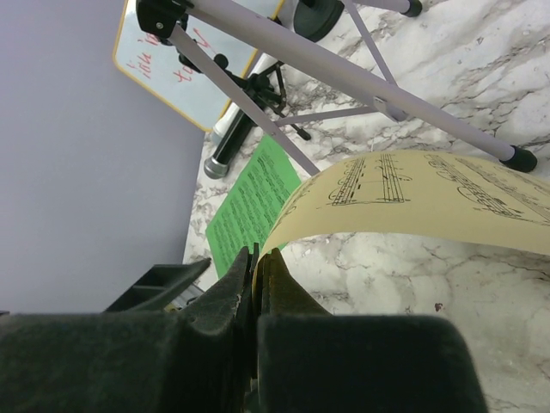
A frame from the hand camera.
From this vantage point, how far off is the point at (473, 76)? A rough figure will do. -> Approx. 0.34 m.
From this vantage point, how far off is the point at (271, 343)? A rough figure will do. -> Approx. 0.03 m.
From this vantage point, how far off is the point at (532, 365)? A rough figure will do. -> Approx. 0.27 m.
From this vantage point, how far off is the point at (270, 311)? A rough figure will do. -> Approx. 0.08 m.
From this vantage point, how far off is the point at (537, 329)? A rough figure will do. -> Approx. 0.27 m.
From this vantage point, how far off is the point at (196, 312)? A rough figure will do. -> Approx. 0.08 m.
